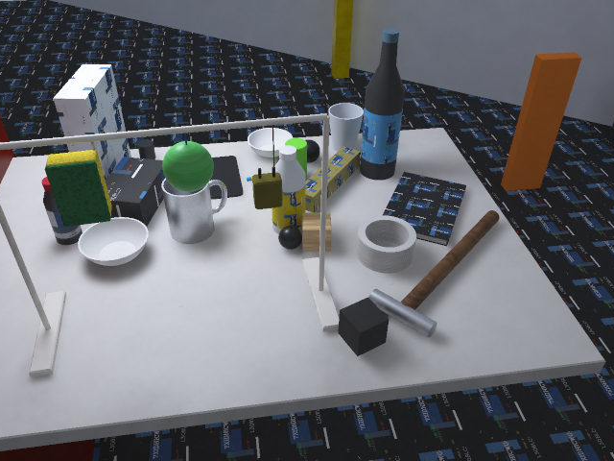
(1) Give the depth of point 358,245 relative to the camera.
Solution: 0.987 m
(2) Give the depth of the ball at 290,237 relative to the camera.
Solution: 0.990 m
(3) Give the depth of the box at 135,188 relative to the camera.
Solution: 1.056 m
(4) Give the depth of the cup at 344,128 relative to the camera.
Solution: 1.229 m
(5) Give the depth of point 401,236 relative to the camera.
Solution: 1.014 m
